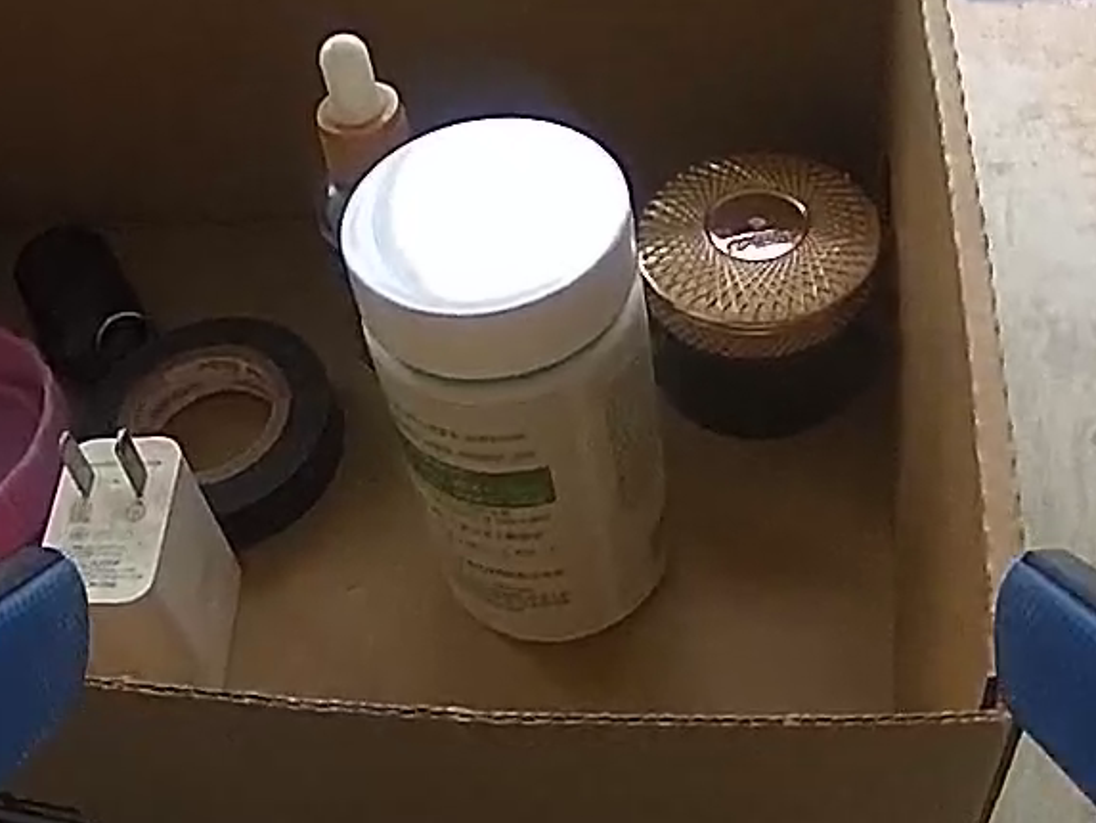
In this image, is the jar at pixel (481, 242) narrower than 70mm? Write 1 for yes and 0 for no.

1

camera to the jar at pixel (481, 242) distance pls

246mm

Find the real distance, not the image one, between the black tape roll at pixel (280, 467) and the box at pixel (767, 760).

186mm

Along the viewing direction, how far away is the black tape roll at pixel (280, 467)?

336mm

